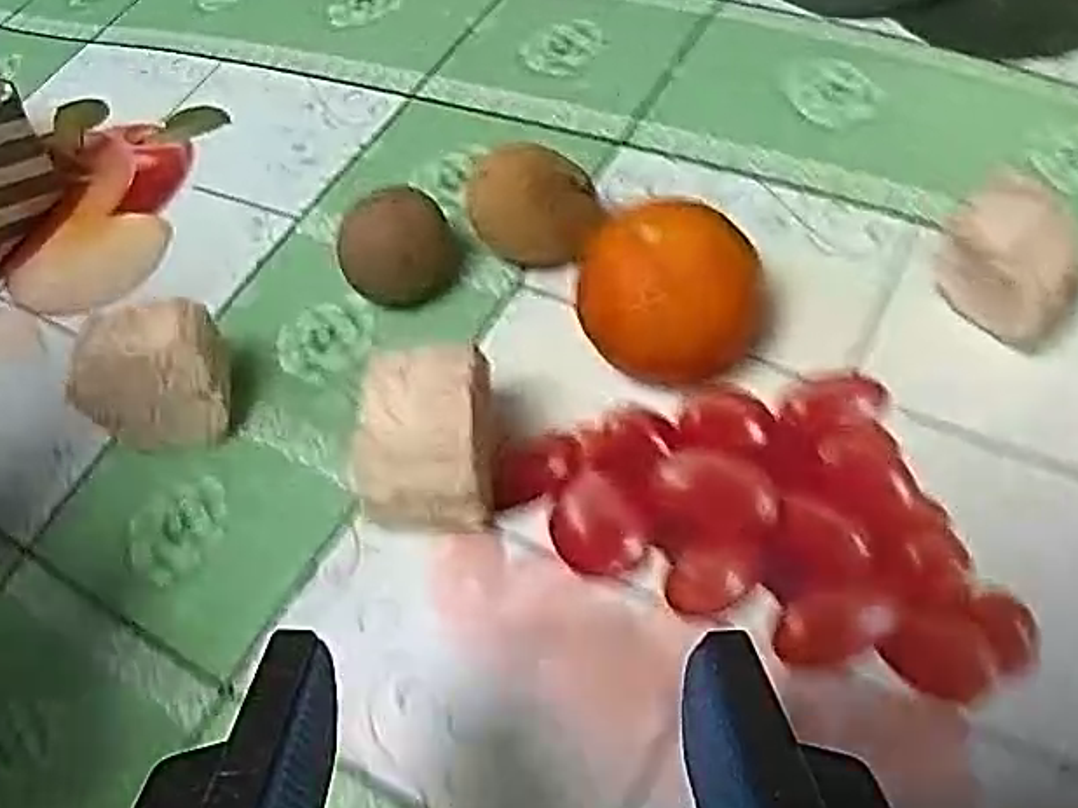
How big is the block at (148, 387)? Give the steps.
Real size: about 2.9 cm
Opposite edges: (148, 302), (148, 449)
Apparent size = 449 - 302 = 147 px
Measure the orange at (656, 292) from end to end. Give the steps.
Real size: about 3.1 cm
Opposite edges: (576, 292), (763, 292)
Apparent size = 763 - 576 = 187 px
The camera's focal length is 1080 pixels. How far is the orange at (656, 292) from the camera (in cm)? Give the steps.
Depth = focal length * real size / apparent size = 1080 * 3.1 / 187 = 17.9 cm
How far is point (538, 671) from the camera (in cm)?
16.2
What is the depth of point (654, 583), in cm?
16.7
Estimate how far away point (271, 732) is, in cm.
9.7
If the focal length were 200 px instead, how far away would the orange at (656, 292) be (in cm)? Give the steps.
Depth = focal length * real size / apparent size = 200 * 3.1 / 187 = 3.3 cm
